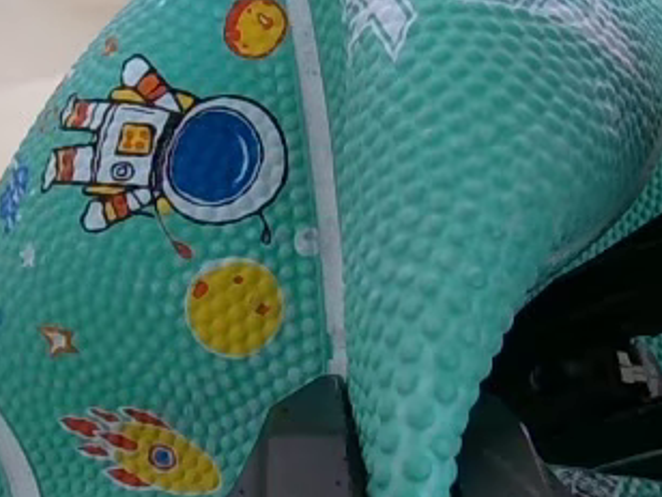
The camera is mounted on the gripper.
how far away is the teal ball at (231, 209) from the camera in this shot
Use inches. approx. 4.5 inches
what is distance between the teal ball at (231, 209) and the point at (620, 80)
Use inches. approx. 2.0 inches
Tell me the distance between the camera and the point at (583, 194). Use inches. approx. 3.5 inches
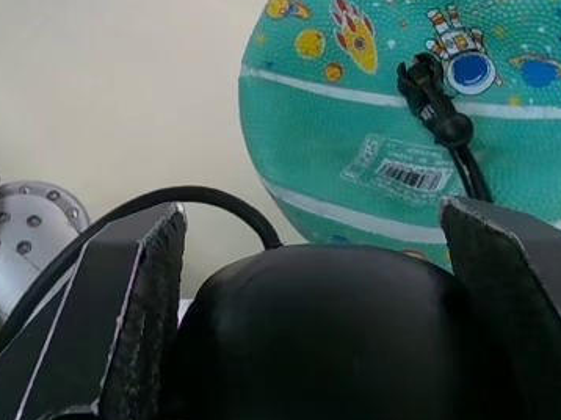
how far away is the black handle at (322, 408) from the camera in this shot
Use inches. approx. 2.7 inches
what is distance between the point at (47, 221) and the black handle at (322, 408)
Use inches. approx. 7.8 inches
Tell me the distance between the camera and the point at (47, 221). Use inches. approx. 9.5 inches
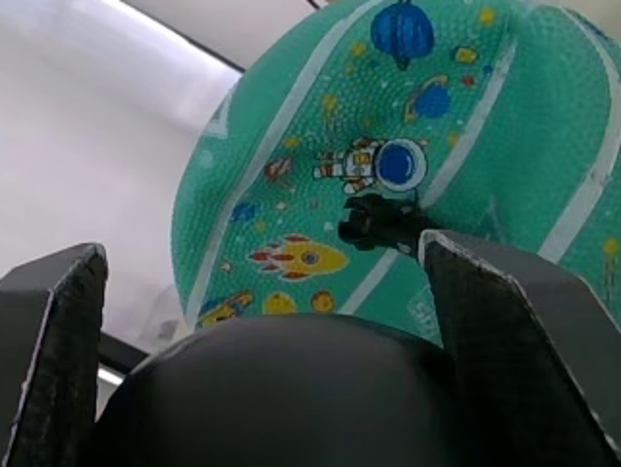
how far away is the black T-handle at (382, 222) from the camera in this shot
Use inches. approx. 10.3 inches
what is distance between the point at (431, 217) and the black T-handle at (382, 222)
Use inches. approx. 0.6 inches
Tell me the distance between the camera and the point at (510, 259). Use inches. approx. 3.4 inches
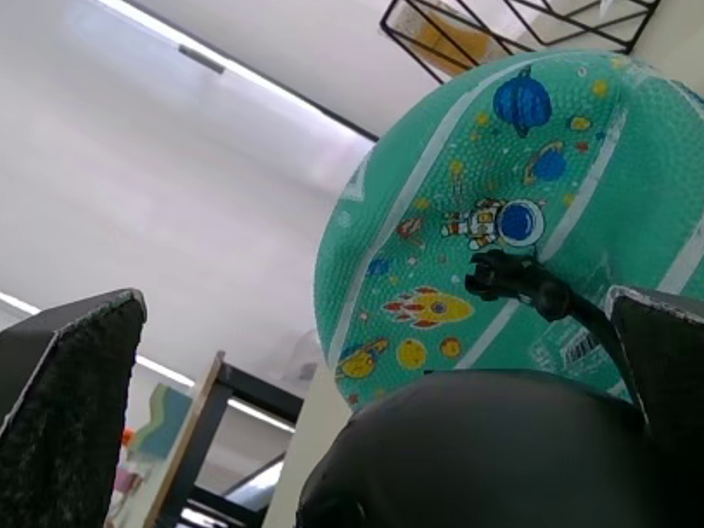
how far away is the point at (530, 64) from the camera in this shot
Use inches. approx. 9.6 inches
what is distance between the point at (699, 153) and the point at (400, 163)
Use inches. approx. 4.2 inches
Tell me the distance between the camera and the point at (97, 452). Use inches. approx. 3.2 inches
